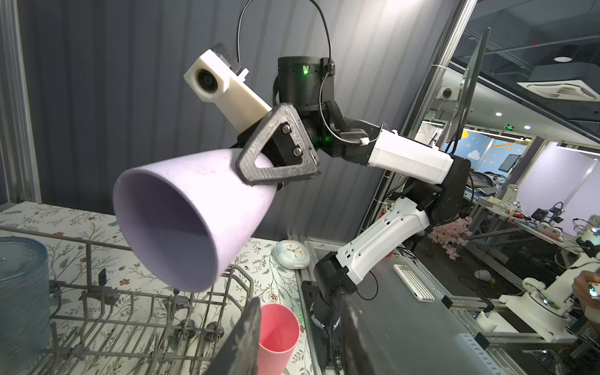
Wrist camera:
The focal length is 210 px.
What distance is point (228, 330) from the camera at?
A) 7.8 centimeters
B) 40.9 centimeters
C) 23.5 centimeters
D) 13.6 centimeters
B
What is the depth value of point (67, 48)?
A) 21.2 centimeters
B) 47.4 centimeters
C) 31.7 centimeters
B
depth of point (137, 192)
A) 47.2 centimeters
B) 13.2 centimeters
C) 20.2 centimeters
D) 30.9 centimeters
B
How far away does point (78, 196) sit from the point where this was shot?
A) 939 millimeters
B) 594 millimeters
B
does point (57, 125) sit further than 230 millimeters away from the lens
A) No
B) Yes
B
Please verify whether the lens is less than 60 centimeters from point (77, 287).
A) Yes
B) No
A
